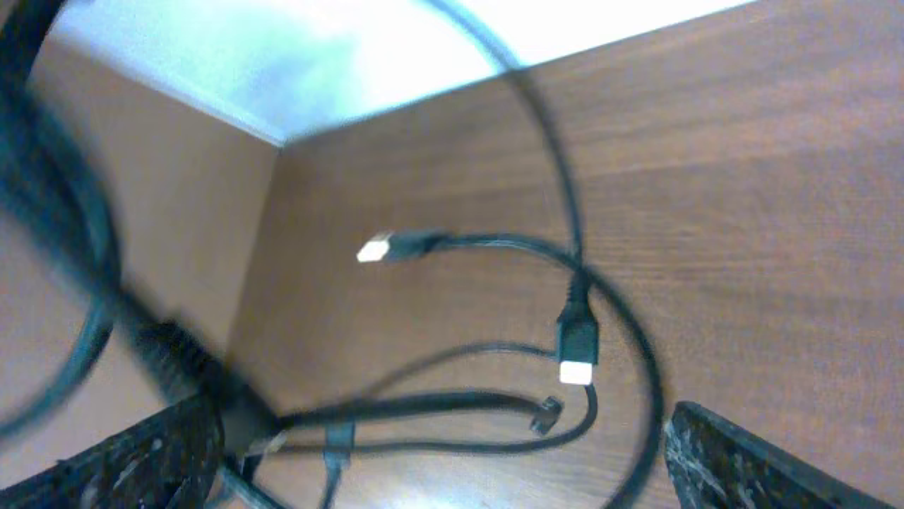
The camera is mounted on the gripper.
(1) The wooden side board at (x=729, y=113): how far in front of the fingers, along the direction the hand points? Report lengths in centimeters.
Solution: about 31.7 cm
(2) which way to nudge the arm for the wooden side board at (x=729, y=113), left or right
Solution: right
